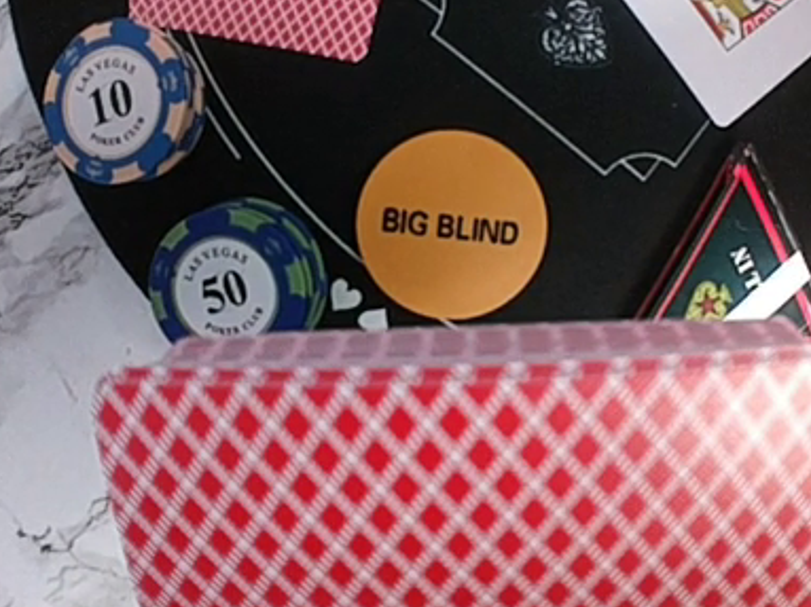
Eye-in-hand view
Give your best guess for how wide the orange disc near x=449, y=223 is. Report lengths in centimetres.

4.8

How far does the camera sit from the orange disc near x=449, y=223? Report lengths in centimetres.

18.2

